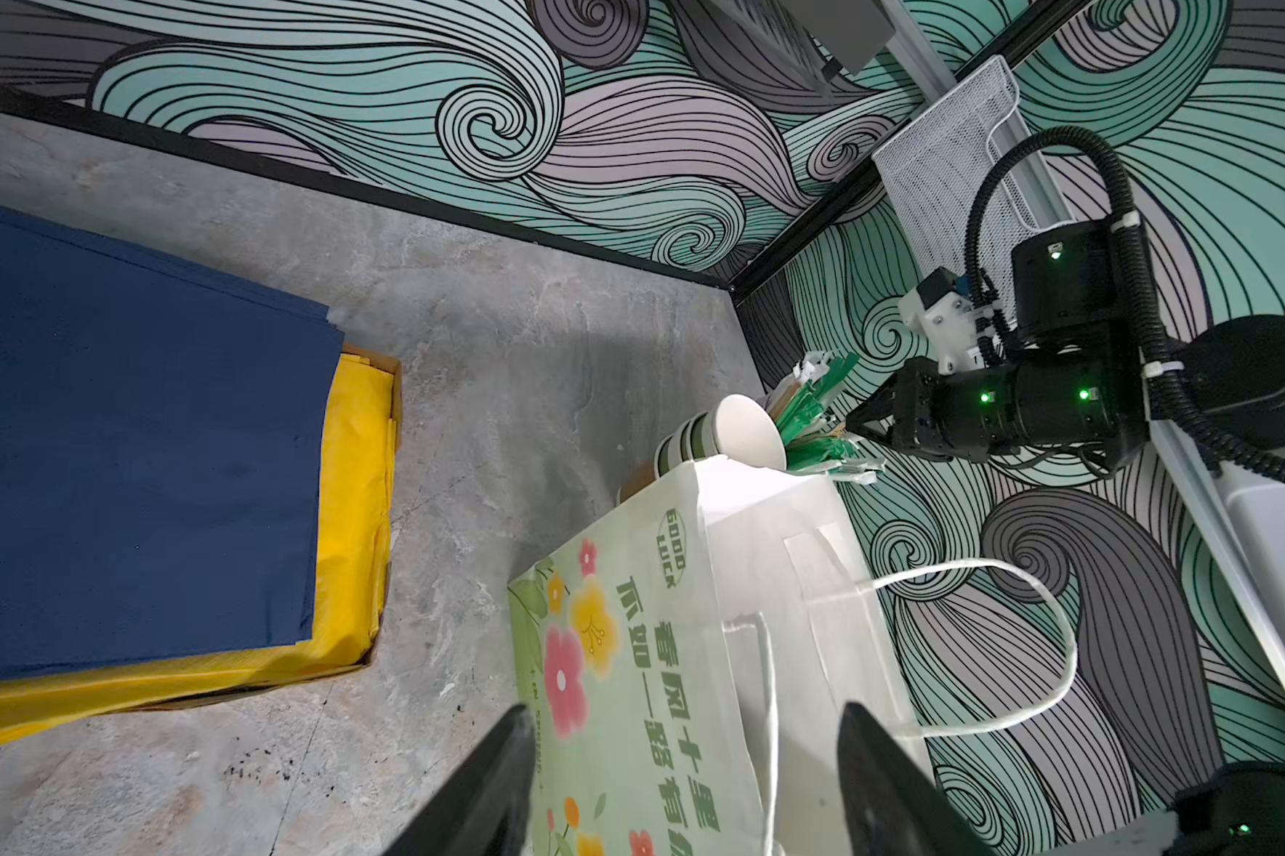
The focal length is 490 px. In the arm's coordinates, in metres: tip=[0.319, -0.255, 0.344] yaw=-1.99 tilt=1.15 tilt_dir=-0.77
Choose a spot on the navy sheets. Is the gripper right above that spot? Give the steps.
Navy sheets: pixel (150, 447)
Going straight down, the gripper lands at: (363, 763)
Offset right in the picture ~ -0.158 m
Offset up in the picture ~ 0.140 m
Picture right, in the arm's axes = (cos(yaw), sin(yaw)) = (cos(-1.99), sin(-1.99)) = (-0.407, -0.913)
Picture up, in the arm's axes = (-sin(yaw), cos(yaw)) = (0.913, -0.407)
Move = offset right * picture right + offset up * picture up = -0.158 * (-0.407, -0.913) + 0.140 * (0.913, -0.407) = (0.192, 0.087) m
Target = tip + move = (0.319, -0.255) + (0.192, 0.087) = (0.511, -0.168) m
Length of the move = sqrt(0.192**2 + 0.087**2) = 0.211 m
Lined up (within 0.02 m)? 0.211 >= 0.02, so no
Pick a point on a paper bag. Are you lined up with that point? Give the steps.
Paper bag: pixel (756, 562)
Going straight down, the gripper lands at: (363, 763)
Offset right in the picture ~ 0.180 m
Offset up in the picture ~ 0.109 m
Picture right, in the arm's axes = (cos(yaw), sin(yaw)) = (cos(-1.99), sin(-1.99)) = (-0.407, -0.913)
Picture up, in the arm's axes = (-sin(yaw), cos(yaw)) = (0.913, -0.407)
Move = offset right * picture right + offset up * picture up = 0.180 * (-0.407, -0.913) + 0.109 * (0.913, -0.407) = (0.026, -0.209) m
Target = tip + move = (0.319, -0.255) + (0.026, -0.209) = (0.345, -0.464) m
Length of the move = sqrt(0.026**2 + (-0.209)**2) = 0.211 m
Lined up (within 0.02 m)? 0.211 >= 0.02, so no
